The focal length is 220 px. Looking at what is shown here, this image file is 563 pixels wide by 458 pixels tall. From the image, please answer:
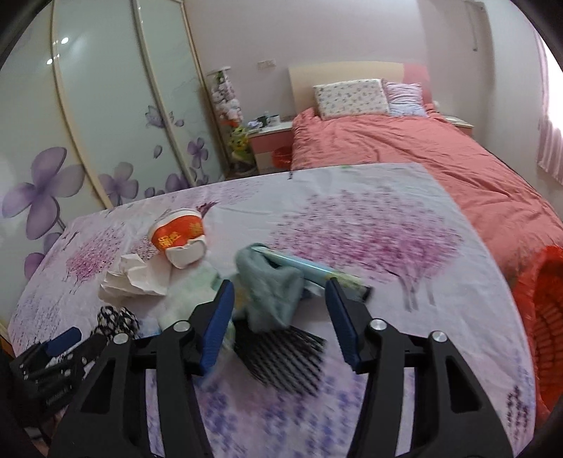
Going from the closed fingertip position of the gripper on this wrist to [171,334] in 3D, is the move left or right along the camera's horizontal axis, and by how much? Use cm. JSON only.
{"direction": "left", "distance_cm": 4.2}

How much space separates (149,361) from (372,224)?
0.28 m

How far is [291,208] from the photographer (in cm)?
33.0

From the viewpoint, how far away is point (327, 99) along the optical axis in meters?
1.65

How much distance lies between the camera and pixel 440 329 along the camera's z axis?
145 millimetres

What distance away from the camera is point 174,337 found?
0.214 ft

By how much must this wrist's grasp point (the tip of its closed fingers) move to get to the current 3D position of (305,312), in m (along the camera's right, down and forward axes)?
(0.022, 0.042, 0.068)

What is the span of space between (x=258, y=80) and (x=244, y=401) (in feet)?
7.67

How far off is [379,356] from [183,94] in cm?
207.5

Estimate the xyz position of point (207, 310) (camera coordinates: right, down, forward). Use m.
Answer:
(-0.033, 0.036, 0.088)

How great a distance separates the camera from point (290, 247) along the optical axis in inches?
10.54

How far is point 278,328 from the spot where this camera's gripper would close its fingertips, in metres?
0.04

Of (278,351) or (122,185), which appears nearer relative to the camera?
(278,351)

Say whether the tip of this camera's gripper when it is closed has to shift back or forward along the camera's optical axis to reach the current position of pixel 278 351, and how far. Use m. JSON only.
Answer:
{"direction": "forward", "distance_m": 0.022}

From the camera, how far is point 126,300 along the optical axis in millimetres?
241

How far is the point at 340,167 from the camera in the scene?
1.335 feet

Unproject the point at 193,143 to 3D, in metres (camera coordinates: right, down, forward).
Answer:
(-0.772, -0.757, 1.697)

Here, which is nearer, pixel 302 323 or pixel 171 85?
pixel 302 323

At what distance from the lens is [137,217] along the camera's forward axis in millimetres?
427

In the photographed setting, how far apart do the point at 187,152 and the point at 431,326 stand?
1851 millimetres

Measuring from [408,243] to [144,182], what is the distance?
4.587ft

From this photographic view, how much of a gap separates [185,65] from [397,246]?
223.0 centimetres

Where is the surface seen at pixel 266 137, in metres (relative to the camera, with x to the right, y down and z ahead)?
(-0.138, -0.831, 1.855)

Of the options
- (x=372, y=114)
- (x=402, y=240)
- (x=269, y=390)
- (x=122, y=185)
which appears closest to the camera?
(x=269, y=390)

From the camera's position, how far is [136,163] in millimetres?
1070

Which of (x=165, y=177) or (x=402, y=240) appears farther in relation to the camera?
(x=165, y=177)

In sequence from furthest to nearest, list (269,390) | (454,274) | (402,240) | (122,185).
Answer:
(122,185) > (402,240) > (454,274) > (269,390)
